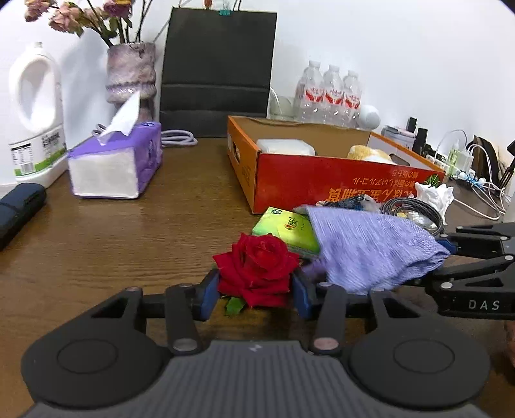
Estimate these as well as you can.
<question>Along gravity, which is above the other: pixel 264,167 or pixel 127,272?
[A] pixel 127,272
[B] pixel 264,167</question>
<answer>[B] pixel 264,167</answer>
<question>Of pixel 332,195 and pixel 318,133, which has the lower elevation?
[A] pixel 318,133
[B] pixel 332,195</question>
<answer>[B] pixel 332,195</answer>
